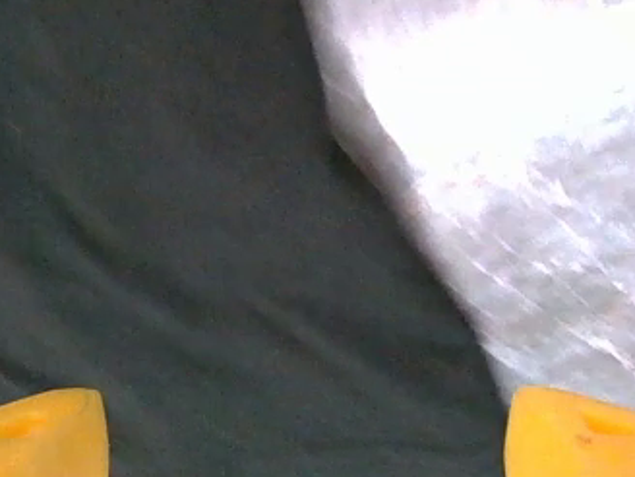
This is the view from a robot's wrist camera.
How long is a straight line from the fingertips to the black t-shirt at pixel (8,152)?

13.2cm.

